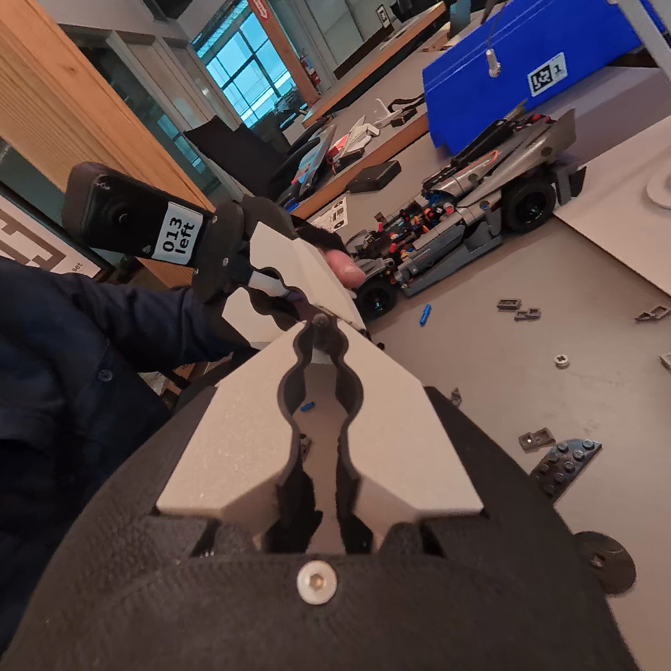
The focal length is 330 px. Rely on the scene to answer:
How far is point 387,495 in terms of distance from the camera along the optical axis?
65mm

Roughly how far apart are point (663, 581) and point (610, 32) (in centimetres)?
59.4

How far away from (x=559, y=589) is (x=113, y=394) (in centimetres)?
43.1

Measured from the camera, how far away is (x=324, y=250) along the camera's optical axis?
0.229m

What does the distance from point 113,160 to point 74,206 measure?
637 millimetres

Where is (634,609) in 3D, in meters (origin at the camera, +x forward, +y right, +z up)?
(0.133, 0.120, -0.111)

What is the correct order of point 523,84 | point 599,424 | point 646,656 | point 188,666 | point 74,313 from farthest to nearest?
1. point 523,84
2. point 74,313
3. point 599,424
4. point 646,656
5. point 188,666

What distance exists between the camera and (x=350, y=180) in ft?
2.578

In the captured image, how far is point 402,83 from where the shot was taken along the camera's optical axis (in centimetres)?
116.8

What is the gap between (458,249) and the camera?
337 mm

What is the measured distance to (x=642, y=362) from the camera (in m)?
0.196

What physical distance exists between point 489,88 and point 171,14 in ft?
21.015

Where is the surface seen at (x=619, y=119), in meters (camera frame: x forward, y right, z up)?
(0.367, 0.290, 0.220)

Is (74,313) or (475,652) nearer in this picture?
(475,652)

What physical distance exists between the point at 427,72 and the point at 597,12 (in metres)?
0.275

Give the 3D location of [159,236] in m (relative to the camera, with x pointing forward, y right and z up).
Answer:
(0.216, -0.117, 0.065)

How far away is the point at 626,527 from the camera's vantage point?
0.151 m

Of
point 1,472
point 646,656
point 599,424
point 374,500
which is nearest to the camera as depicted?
point 374,500

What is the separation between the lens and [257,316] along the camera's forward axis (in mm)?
193

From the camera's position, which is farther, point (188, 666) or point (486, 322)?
point (486, 322)

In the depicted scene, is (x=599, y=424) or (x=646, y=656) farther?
(x=599, y=424)

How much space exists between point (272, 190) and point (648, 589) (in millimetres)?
1476

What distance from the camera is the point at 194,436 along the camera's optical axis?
0.075 m
